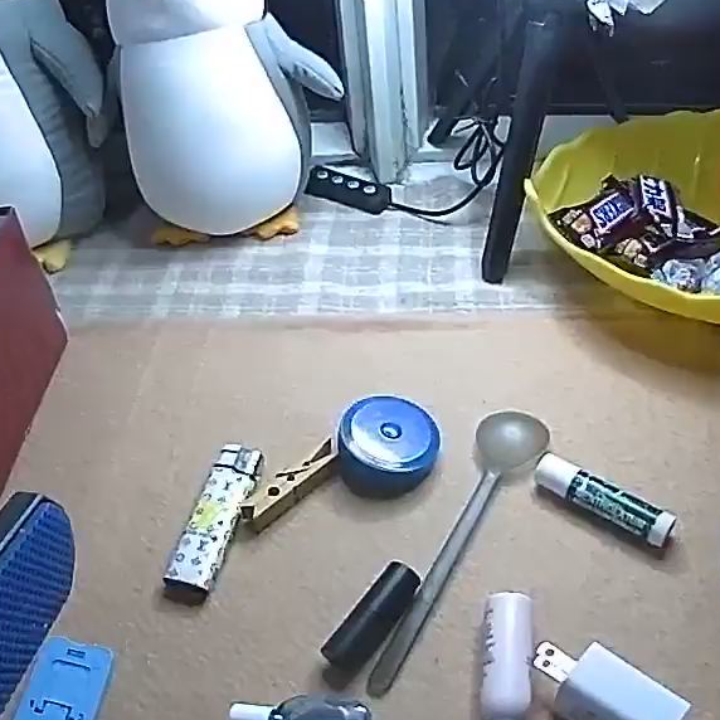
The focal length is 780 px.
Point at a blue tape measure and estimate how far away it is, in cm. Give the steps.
Pixel: (389, 438)
Edge pixels: (335, 446), (439, 446)
Span in pixels = 439 - 335 = 104 px
Actual span ≈ 5.1 cm
Depth = focal length * actual span / span in pixels = 780 * 5.1 / 104 = 38.2 cm
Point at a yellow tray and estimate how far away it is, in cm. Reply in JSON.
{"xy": [682, 149], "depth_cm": 52.6}
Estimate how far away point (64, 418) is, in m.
0.41
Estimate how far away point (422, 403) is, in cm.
40.7
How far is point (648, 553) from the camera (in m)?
0.33
